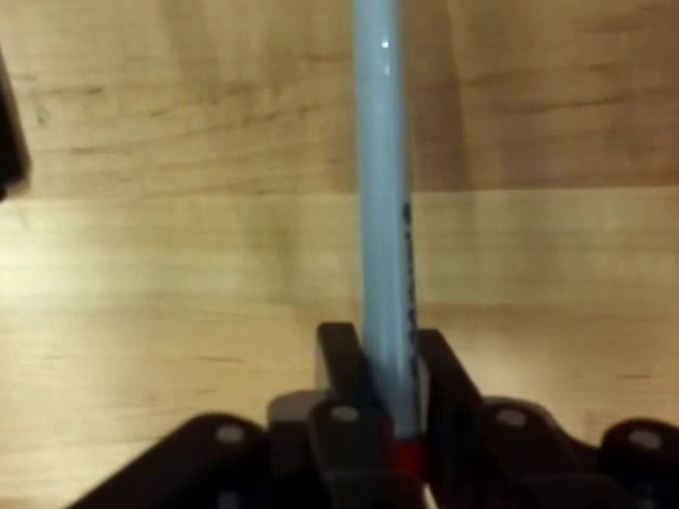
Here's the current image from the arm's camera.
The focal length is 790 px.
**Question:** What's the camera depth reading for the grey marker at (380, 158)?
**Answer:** 15.5 centimeters

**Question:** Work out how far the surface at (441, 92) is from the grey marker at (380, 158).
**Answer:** 3.2 centimeters

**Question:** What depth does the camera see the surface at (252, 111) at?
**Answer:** 17.9 centimeters

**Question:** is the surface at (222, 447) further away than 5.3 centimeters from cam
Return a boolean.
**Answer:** true

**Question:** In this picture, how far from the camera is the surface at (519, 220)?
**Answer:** 18.3 centimeters

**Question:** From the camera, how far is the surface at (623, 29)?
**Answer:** 17.5 centimeters

